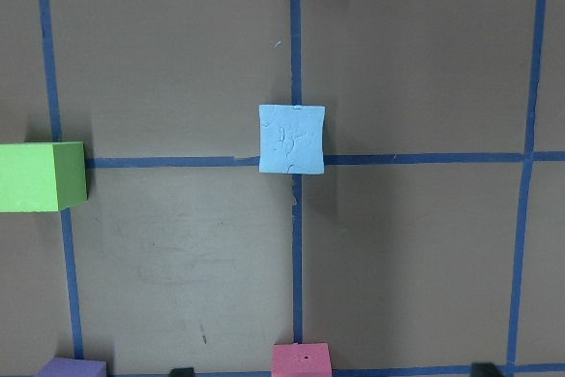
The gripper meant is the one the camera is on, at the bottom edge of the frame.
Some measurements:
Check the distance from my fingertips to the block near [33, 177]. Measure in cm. approx. 34.7cm
